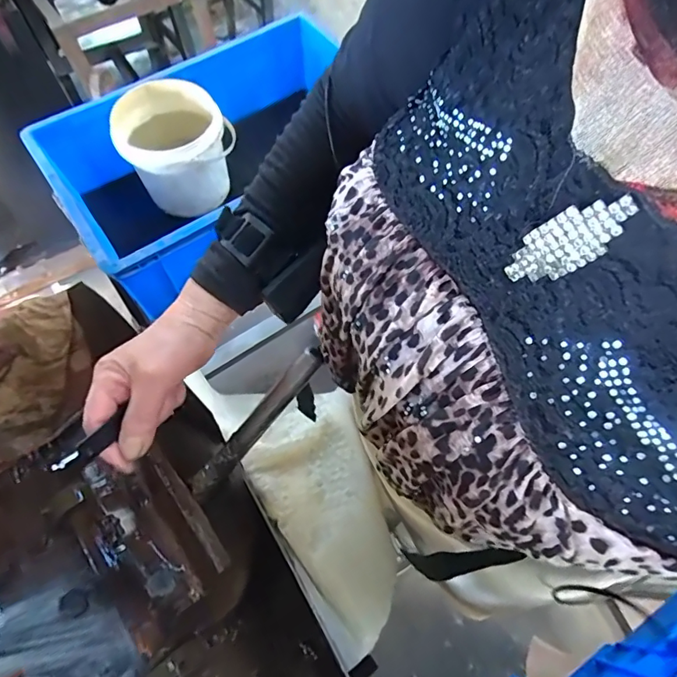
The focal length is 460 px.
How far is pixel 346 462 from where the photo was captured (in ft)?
1.831

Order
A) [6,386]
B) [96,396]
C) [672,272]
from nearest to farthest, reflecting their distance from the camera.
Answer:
[672,272] → [96,396] → [6,386]

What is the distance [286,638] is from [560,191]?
498mm

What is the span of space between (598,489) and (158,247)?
552 millimetres

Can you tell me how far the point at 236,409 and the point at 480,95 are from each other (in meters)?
0.573

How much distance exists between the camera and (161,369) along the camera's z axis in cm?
33.2

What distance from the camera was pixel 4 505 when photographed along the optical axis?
58.3cm

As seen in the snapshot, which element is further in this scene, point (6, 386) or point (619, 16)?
point (6, 386)

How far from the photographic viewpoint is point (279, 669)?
47.1cm

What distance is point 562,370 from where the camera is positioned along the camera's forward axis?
18.9 cm

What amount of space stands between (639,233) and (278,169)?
10.49 inches

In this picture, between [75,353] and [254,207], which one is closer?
[254,207]

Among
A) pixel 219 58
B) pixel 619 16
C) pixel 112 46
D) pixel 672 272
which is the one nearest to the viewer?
pixel 619 16

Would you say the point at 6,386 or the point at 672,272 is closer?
the point at 672,272

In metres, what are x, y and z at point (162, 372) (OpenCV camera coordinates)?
(-0.126, 0.024, 0.332)

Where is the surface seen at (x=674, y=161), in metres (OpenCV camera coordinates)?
(0.106, -0.056, 0.146)

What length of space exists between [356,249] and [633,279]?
0.417 ft

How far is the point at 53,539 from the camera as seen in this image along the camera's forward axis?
51.8 centimetres

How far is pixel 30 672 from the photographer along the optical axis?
14.03 inches

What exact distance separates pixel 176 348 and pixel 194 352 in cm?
1.5

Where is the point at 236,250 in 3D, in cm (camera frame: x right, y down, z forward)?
(-8.0, -6.9, 36.2)

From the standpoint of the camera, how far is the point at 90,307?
0.478m

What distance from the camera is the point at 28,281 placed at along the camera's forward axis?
144.0 cm
